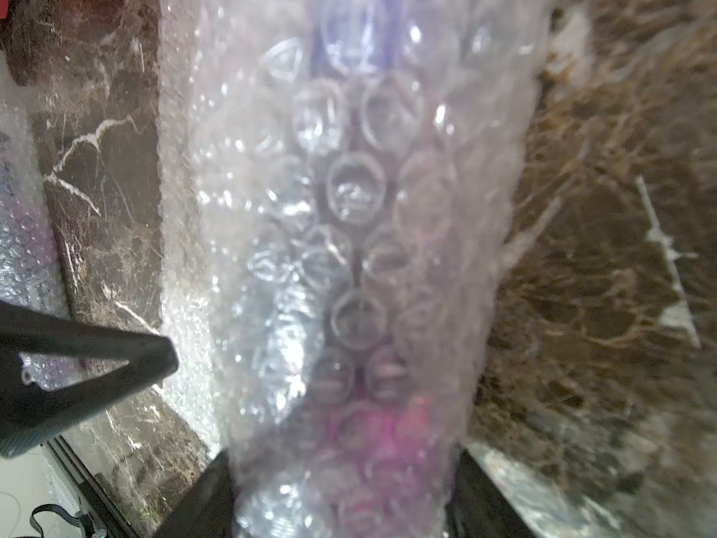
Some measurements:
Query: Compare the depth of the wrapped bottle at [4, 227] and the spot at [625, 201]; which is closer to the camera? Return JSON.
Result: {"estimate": "spot at [625, 201]"}
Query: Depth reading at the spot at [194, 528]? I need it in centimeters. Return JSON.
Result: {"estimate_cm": 6.6}
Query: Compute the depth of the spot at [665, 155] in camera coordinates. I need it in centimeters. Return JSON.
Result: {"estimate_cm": 7.3}
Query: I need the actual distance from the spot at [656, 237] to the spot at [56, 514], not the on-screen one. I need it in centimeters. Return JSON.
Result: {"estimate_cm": 58.7}
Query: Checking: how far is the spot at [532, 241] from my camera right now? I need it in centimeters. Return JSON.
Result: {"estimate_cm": 8.9}
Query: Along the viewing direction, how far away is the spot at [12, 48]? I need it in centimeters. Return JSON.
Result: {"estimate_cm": 28.0}
